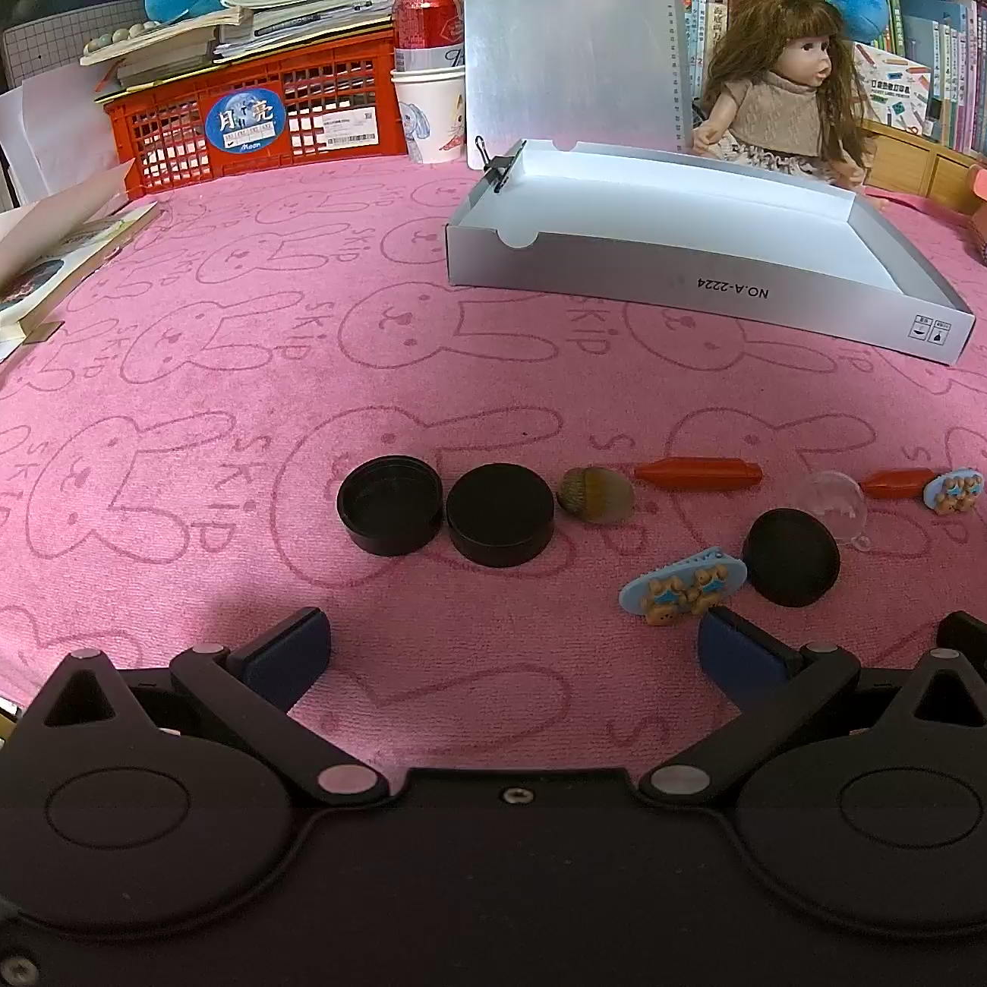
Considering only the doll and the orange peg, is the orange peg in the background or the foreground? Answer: the foreground
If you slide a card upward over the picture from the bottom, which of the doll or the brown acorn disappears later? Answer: the doll
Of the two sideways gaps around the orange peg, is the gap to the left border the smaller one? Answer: no
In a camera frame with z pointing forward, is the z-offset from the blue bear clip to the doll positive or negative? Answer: positive
